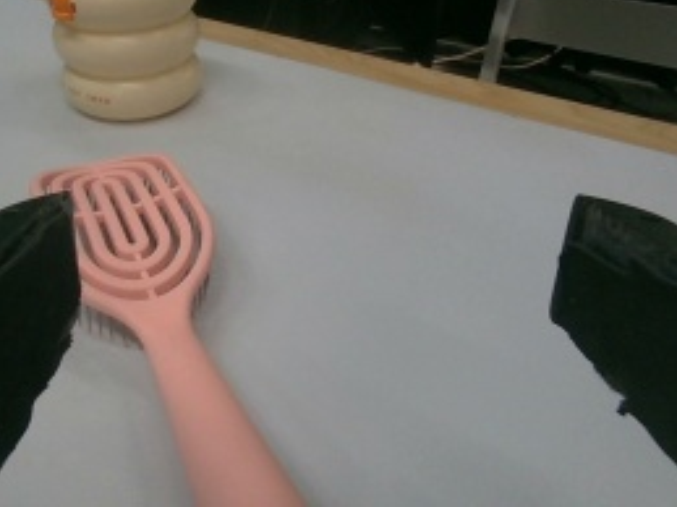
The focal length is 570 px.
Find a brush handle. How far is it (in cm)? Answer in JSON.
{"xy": [236, 474], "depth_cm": 16.7}
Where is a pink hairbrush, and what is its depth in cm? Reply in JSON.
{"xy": [142, 218], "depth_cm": 27.0}
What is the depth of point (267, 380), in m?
0.227
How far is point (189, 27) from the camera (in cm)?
39.2
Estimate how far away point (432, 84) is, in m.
0.507
